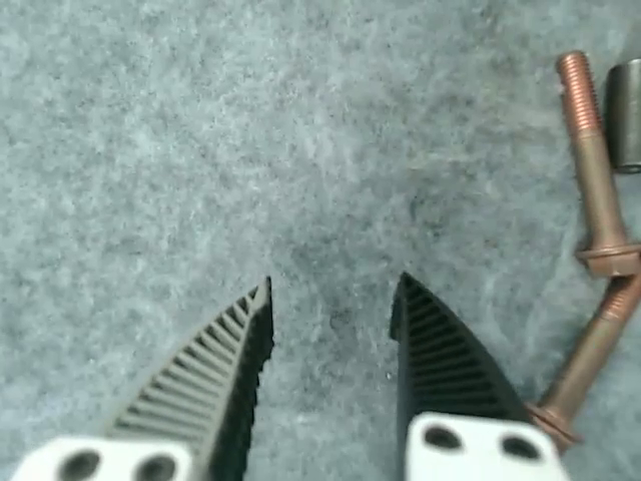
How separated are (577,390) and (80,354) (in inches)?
6.30

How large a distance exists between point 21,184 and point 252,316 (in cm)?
10.1

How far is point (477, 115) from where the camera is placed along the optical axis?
0.15m

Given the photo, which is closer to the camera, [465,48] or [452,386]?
[452,386]

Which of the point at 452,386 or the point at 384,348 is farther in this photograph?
the point at 384,348

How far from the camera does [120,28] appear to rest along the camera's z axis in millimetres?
155

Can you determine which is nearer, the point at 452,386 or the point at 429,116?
the point at 452,386

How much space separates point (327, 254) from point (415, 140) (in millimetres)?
49

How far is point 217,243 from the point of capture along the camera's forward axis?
151 millimetres

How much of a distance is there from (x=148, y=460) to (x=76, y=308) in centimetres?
9.7

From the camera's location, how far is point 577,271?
0.15m

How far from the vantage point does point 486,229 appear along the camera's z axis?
153mm

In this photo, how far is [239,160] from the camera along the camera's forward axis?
0.15m

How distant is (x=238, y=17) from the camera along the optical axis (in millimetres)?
155

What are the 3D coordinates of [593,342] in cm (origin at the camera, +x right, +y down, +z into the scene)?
(8.7, 3.2, 14.5)

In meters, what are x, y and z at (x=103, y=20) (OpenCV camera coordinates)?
(-0.074, -0.076, 0.155)

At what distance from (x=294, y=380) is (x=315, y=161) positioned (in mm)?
73

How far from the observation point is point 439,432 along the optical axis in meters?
0.08

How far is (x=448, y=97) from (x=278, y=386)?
4.44 inches

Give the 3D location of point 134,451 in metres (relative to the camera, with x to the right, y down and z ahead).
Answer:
(-0.029, 0.033, 0.071)

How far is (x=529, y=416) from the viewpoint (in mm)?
84
